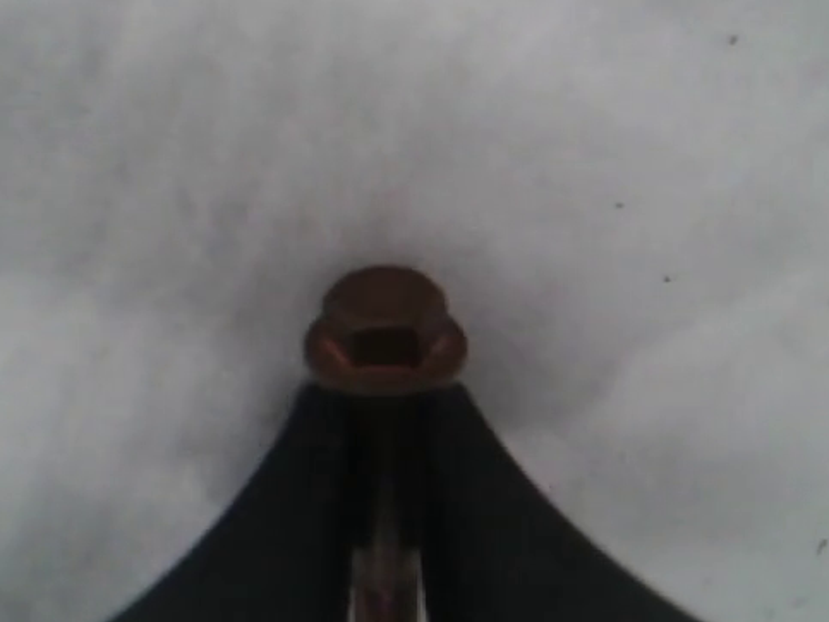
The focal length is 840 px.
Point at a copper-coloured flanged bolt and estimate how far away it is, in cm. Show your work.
Position in the image: (383, 335)
Opposite edges: (309, 330), (462, 330)
Size in the image = 462 − 309 = 153 px
Actual size ≈ 2.0 cm
Distance from the camera = focal length × actual size ÷ size in the image = 840 × 2.0 ÷ 153 = 11.0 cm
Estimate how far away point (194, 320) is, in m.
0.11
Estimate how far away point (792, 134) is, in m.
0.12
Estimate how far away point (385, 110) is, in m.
0.11
